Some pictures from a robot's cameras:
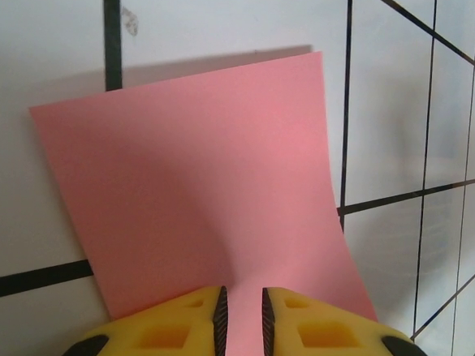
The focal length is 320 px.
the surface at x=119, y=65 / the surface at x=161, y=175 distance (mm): 28
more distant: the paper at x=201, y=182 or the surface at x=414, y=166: surface at x=414, y=166
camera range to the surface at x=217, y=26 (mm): 91
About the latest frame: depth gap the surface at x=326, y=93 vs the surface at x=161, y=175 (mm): 46
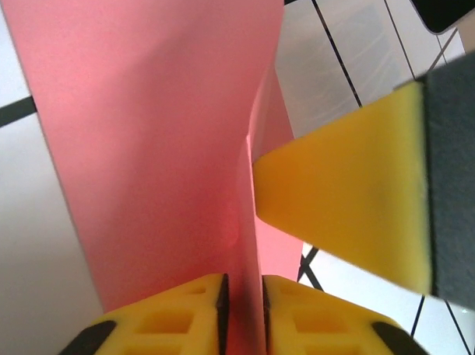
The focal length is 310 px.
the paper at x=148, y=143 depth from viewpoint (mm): 92
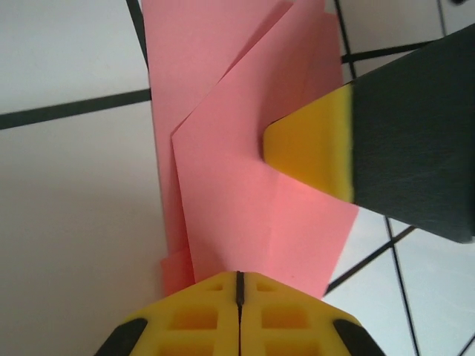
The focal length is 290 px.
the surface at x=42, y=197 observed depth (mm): 82
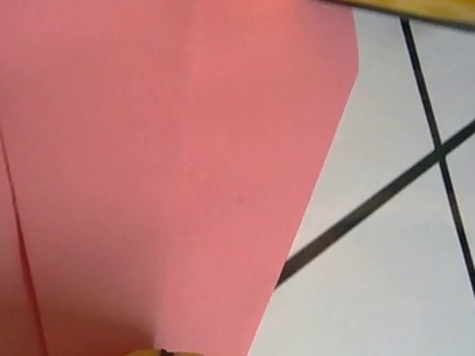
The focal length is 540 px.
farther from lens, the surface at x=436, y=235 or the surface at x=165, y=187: surface at x=436, y=235
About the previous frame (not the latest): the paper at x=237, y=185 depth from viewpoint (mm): 113
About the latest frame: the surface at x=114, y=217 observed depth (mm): 91
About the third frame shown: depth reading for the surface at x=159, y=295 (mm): 98
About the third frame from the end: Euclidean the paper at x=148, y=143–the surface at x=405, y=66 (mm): 228
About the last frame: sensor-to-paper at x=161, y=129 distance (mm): 98
